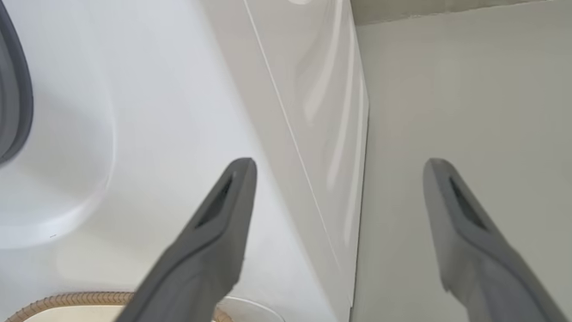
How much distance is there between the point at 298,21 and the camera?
37.1 centimetres

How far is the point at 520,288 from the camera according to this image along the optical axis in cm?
6.8

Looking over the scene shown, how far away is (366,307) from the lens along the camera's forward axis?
526 mm

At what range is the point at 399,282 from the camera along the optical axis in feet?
1.749

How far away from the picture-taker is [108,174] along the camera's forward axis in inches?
12.85

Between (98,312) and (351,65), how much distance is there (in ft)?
1.494

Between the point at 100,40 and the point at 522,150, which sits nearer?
the point at 100,40

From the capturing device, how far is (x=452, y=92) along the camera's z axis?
0.770 meters

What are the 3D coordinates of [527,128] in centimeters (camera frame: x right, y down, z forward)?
(39.4, -5.2, 65.1)

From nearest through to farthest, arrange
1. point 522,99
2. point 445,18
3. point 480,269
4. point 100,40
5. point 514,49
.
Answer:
point 480,269 → point 100,40 → point 522,99 → point 514,49 → point 445,18

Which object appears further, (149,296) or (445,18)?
(445,18)

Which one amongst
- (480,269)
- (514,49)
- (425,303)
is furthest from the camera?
(514,49)

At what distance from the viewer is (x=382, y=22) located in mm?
1047

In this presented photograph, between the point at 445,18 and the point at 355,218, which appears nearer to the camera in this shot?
the point at 355,218

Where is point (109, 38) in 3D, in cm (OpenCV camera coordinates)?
(-9.6, -6.7, 23.5)

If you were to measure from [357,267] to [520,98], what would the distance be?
0.429 m

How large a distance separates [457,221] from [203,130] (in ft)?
0.686

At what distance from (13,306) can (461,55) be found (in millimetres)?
864

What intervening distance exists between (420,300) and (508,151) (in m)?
0.287

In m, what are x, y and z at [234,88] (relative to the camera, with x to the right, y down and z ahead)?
(-0.030, -0.042, 0.247)

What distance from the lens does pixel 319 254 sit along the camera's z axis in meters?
0.395

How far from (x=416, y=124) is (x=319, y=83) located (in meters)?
0.366

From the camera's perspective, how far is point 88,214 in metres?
0.368
